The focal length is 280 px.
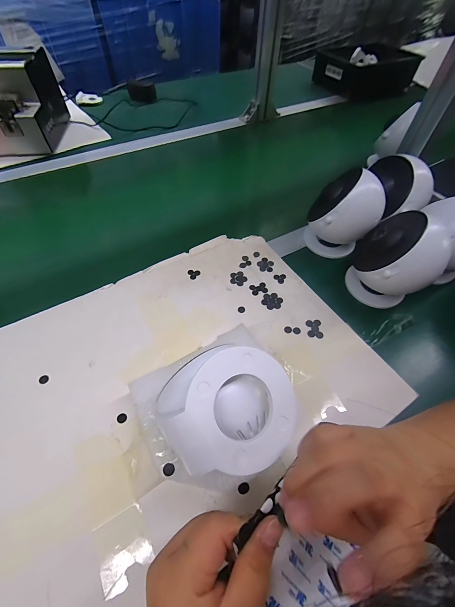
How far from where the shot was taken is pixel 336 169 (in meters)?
1.332

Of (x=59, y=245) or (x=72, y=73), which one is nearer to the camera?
(x=72, y=73)

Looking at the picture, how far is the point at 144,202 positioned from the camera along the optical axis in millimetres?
1261

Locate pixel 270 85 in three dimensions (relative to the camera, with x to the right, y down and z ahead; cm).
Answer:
(11.1, -55.9, 71.7)

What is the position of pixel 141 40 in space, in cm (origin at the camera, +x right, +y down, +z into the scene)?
(-27.8, -84.8, 89.8)

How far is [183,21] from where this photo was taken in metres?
0.912

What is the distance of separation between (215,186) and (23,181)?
0.732 metres

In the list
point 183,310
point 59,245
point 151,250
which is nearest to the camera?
point 183,310

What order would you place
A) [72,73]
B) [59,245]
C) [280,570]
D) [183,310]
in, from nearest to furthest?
[280,570] → [183,310] → [72,73] → [59,245]

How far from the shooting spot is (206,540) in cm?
15.7

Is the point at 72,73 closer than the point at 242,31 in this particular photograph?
Yes

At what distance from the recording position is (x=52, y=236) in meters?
1.194

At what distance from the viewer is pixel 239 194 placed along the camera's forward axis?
1.218 m

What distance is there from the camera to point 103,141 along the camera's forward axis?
674mm

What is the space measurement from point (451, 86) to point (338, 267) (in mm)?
295

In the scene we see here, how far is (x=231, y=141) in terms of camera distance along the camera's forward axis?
107.3cm

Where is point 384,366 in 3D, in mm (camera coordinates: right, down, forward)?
(198, 80, 351)

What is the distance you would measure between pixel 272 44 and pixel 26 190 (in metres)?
0.978

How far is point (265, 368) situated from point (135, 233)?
1271mm

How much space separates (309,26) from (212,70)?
532mm

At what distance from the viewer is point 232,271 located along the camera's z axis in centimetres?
43.3

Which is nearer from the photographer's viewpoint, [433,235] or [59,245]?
[433,235]

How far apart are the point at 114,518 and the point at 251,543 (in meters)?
0.163
